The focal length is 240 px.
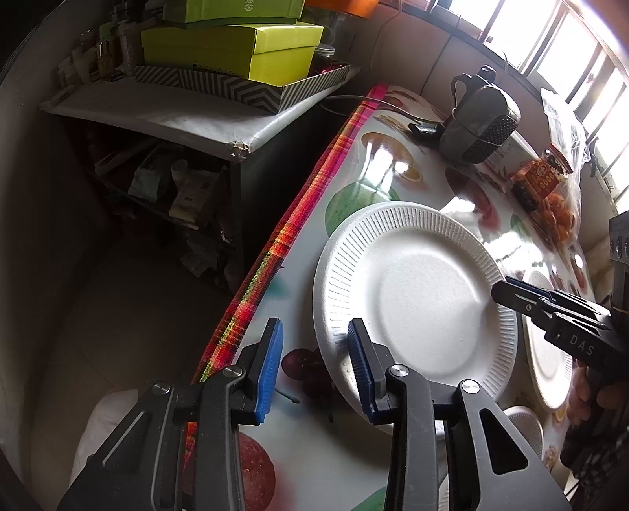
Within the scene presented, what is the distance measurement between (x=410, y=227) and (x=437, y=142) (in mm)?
212

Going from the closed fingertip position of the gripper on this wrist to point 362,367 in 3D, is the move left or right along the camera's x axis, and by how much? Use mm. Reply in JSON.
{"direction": "right", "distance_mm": 19}

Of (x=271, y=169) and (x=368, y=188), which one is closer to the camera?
(x=368, y=188)

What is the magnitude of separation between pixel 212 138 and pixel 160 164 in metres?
0.345

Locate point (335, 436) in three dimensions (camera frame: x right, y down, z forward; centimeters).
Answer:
(1.2, 9.6, 10.9)

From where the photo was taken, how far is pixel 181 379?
1.996 feet

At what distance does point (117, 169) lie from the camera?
45.6 cm

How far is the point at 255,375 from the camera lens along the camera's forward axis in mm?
76

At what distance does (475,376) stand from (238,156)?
27.2 centimetres

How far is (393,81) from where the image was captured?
0.439 meters

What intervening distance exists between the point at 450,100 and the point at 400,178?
44.6cm

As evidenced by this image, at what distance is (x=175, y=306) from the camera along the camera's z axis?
2.303 ft

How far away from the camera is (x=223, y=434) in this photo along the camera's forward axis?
0.049 meters

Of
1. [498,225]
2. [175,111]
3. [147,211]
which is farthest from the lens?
[147,211]

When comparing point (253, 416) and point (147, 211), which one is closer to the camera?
point (253, 416)

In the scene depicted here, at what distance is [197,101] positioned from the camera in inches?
9.05

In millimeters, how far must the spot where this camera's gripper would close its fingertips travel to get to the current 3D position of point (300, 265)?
41

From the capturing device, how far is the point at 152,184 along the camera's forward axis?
419 mm

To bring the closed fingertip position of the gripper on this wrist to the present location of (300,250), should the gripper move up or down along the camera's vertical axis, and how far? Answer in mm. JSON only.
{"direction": "up", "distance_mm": 44}

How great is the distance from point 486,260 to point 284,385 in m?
0.187

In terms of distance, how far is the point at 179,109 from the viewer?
0.712 ft

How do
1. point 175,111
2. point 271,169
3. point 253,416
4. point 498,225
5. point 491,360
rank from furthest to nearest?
point 271,169
point 498,225
point 175,111
point 491,360
point 253,416

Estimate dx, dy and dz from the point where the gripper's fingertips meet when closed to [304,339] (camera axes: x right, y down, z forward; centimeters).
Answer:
(-0.4, 0.8, 0.1)

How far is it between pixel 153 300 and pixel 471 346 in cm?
85.8

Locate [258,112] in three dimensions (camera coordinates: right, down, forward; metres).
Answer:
(-0.063, -0.175, 0.235)

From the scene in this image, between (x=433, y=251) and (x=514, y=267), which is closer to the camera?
(x=433, y=251)

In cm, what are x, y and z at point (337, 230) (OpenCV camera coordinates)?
(1.6, -2.1, 15.6)
